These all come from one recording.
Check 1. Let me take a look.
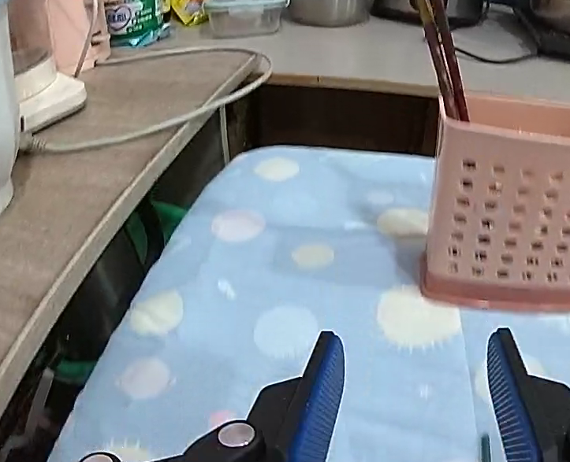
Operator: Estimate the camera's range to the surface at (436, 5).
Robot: about 278mm
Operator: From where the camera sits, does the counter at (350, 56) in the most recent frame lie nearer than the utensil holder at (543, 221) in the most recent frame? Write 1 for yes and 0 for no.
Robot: 0
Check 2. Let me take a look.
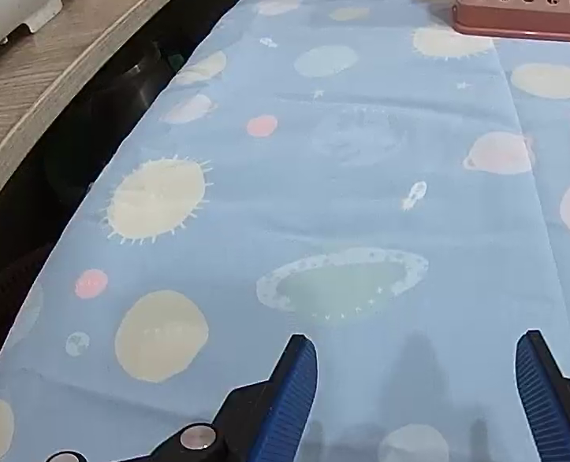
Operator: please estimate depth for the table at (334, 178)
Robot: about 254mm
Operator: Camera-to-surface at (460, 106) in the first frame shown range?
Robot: about 306mm
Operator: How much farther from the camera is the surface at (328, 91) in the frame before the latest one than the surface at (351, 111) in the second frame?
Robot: 490mm
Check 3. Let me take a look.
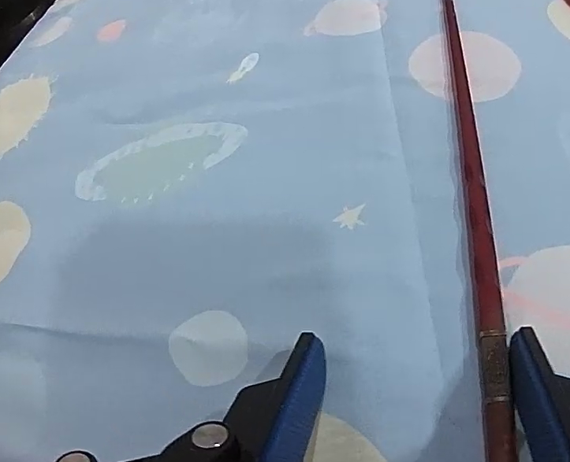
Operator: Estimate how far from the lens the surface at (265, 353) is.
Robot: about 134mm
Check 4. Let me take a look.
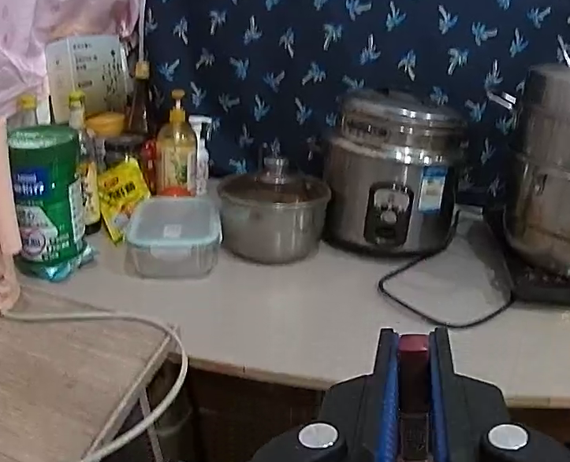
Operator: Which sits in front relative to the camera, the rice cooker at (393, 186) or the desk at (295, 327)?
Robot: the desk
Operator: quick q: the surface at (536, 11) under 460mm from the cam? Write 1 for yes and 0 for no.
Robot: 0
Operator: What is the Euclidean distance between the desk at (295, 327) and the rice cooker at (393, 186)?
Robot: about 282mm
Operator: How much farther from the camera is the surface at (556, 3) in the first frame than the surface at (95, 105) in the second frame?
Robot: 159mm
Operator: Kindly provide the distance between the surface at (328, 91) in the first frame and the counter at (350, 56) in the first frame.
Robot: about 87mm
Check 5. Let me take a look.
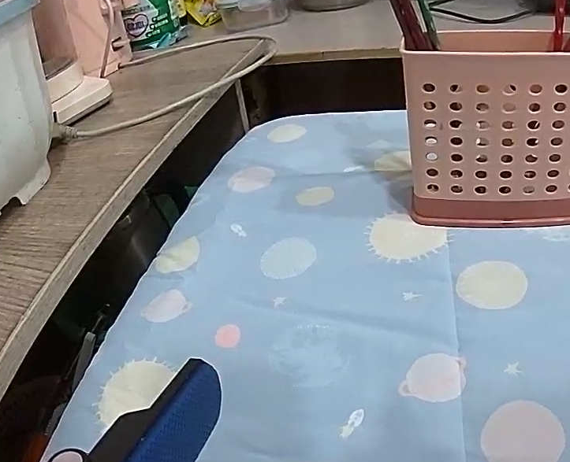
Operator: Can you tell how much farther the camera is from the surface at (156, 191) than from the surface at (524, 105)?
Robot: about 395mm
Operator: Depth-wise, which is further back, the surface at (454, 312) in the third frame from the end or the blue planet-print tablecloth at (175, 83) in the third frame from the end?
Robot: the blue planet-print tablecloth at (175, 83) in the third frame from the end
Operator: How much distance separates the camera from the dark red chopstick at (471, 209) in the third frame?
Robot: about 141mm
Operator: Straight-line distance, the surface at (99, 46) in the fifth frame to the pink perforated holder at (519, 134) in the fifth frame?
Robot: about 604mm
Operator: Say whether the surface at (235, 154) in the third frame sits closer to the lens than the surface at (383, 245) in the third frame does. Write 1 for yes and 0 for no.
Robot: 0
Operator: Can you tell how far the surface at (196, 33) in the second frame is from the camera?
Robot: about 656mm
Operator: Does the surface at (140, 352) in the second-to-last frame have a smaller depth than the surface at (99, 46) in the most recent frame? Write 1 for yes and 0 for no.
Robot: 1
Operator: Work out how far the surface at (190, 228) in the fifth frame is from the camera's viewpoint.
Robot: about 448mm
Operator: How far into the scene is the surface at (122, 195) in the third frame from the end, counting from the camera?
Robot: about 182mm
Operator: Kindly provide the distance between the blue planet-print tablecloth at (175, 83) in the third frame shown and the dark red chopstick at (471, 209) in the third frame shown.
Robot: about 146mm
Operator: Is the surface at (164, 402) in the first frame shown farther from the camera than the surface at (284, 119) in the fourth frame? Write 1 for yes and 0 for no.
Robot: 0
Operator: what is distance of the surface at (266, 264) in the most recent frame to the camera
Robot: about 388mm
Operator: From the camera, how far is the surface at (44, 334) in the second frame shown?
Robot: about 229mm
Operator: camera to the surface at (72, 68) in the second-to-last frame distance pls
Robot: about 865mm
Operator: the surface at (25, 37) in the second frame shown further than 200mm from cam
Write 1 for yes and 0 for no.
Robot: 1
